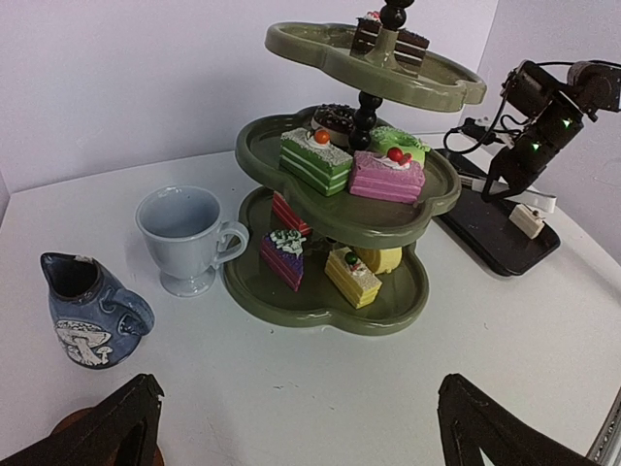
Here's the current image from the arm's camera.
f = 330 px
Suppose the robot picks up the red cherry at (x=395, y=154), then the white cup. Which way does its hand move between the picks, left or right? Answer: Left.
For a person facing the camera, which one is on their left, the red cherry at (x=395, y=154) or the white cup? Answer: The red cherry.
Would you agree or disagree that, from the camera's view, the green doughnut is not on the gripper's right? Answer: Disagree.
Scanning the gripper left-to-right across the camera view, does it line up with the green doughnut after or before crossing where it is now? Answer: After.
